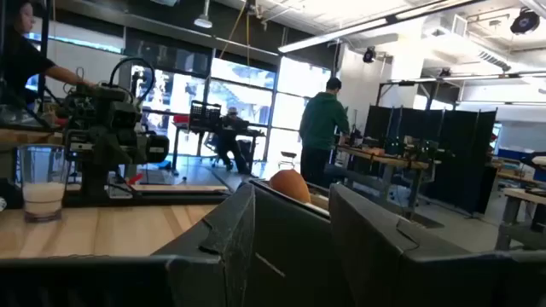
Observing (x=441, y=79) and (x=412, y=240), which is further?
(x=441, y=79)

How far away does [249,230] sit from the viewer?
0.300ft

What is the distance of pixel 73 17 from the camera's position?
353.4 cm

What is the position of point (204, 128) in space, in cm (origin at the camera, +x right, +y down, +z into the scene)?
(-87.8, -30.1, 365.1)

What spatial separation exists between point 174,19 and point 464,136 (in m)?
4.269

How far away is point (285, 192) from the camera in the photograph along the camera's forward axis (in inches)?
14.20

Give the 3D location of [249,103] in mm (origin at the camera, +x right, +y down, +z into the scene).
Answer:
(-357, -787, 4597)

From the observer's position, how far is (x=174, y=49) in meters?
4.059

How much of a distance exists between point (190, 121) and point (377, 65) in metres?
3.406

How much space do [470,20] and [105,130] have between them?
4282mm

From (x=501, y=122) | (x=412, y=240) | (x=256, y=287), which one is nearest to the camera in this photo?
(x=412, y=240)

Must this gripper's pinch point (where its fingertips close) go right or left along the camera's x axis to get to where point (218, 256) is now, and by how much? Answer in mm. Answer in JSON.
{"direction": "left", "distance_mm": 22}

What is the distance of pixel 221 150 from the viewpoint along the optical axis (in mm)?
3780

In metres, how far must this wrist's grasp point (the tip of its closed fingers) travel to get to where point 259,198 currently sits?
0.258

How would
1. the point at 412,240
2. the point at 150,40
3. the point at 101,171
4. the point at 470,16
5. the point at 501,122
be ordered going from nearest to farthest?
the point at 412,240 → the point at 101,171 → the point at 470,16 → the point at 150,40 → the point at 501,122

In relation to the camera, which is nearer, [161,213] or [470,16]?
[161,213]

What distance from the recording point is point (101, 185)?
2.172 feet

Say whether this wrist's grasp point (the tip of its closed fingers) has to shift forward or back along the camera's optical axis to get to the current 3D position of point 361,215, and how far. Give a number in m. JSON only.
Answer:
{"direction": "back", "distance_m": 0.032}

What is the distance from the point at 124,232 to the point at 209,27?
4.222 meters

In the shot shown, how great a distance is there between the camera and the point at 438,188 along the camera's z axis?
3.730 meters

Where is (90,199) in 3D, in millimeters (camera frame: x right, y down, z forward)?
(-424, 113, 647)

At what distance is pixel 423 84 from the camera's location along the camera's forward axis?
191.72 inches

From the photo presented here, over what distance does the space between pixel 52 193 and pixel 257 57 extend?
4.330 meters

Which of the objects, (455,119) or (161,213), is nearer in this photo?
(161,213)

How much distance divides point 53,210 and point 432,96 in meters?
5.508

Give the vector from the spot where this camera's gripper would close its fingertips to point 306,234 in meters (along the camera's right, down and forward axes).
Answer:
(0.028, 0.071, 0.187)

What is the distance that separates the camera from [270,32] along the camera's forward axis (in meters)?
4.566
